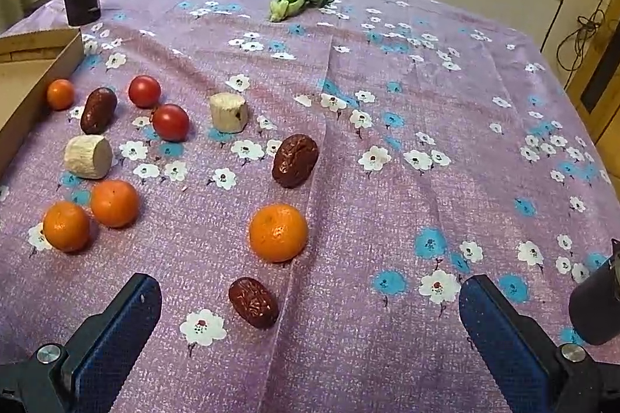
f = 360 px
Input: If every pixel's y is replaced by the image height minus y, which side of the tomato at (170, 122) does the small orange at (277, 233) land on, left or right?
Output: Right.
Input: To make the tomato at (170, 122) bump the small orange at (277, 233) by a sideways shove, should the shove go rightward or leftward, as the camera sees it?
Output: Rightward.
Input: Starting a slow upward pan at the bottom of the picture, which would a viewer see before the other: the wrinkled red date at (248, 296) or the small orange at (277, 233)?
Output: The wrinkled red date.
